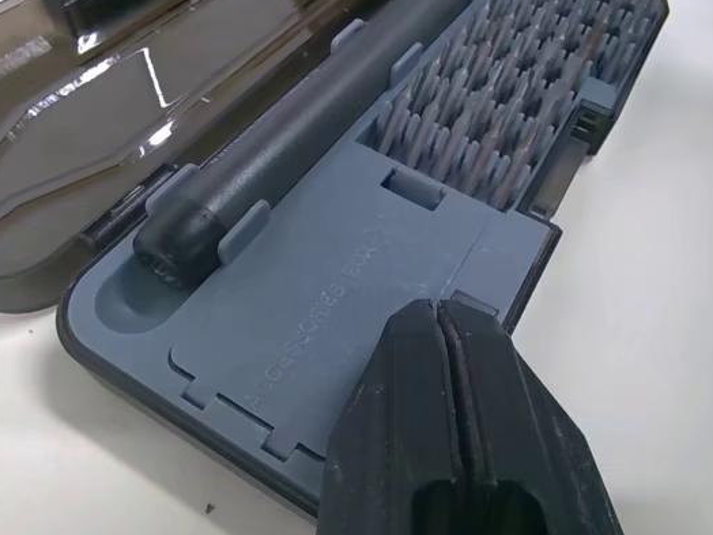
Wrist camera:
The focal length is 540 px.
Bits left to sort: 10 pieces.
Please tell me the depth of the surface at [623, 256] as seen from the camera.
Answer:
~13.5 cm
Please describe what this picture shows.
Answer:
A dark gripper is positioned over an open grey case that holds a dark cylindrical handle and rows of small bits on a white surface.
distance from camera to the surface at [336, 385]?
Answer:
~9.4 cm
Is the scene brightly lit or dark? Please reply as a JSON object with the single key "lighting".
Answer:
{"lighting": "bright"}
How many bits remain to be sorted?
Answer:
10 pieces.
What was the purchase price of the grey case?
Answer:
The photo cannot show that.
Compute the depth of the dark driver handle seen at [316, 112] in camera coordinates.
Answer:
~12.9 cm
